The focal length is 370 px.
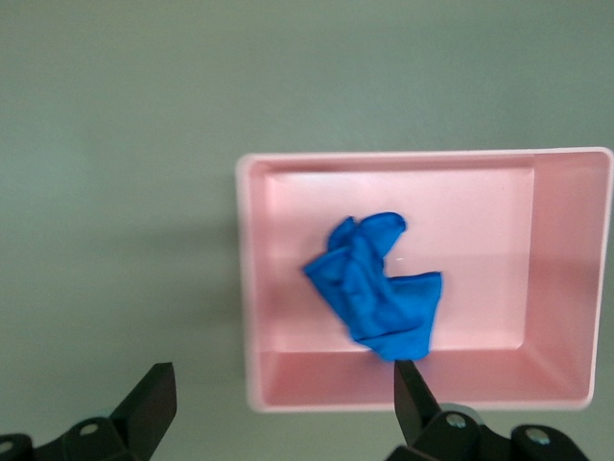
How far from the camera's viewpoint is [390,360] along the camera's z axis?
416 millimetres

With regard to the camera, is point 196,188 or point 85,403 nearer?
point 196,188

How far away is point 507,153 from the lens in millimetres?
321

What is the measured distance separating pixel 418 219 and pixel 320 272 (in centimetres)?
12.4

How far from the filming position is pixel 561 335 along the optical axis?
1.216ft

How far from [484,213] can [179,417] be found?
1.445 ft

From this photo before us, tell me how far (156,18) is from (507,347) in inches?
21.04

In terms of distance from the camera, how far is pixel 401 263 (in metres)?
0.423

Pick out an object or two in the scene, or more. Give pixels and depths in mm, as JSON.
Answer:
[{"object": "bin", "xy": [566, 279], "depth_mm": 361}, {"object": "rag", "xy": [376, 286], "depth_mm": 397}]

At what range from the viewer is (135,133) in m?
0.408

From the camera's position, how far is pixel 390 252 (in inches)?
16.59

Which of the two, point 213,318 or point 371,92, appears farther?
point 213,318

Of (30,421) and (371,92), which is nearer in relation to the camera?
(371,92)

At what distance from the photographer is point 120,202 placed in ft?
1.383

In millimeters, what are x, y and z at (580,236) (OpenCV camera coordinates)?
(250, 4, 339)

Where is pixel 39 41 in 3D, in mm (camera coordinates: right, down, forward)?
(-290, -204, 395)

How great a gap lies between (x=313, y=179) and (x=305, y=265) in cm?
9.8

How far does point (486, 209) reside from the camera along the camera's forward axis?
1.345 feet
